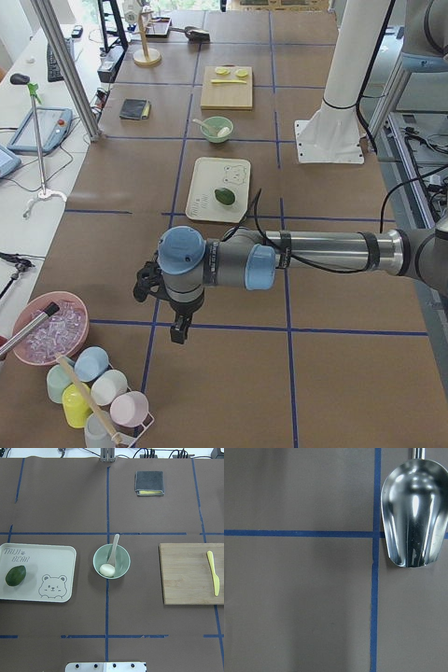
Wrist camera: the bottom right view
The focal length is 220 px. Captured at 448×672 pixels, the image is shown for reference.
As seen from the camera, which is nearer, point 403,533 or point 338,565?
point 403,533

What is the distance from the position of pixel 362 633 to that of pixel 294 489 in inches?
9.90

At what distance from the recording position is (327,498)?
34.5 cm

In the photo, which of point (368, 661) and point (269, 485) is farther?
point (269, 485)

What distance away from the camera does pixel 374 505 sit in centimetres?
33.5

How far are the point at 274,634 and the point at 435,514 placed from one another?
0.981 ft

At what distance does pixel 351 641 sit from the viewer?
32.6cm

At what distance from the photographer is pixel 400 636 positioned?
317 millimetres

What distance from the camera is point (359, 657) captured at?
0.323 m

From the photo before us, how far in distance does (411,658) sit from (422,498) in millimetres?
232

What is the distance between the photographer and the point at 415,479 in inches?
11.78

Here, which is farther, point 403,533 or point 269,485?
point 269,485

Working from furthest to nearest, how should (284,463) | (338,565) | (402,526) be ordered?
(284,463) → (338,565) → (402,526)

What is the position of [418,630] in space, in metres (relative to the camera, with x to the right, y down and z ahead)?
(0.122, 0.105, 0.315)

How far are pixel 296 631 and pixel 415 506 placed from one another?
0.257 meters

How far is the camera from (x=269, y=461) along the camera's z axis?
36.2 cm

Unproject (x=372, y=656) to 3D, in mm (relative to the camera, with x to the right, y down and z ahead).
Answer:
(55, 145, 320)

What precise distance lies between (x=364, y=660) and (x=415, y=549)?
7.08 inches

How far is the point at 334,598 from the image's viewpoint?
0.333 meters

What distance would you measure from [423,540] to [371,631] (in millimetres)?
154

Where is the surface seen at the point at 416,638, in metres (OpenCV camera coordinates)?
(0.119, 0.115, 0.314)

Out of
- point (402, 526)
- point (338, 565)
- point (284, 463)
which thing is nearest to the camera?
point (402, 526)

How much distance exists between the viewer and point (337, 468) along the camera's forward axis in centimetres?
34.7
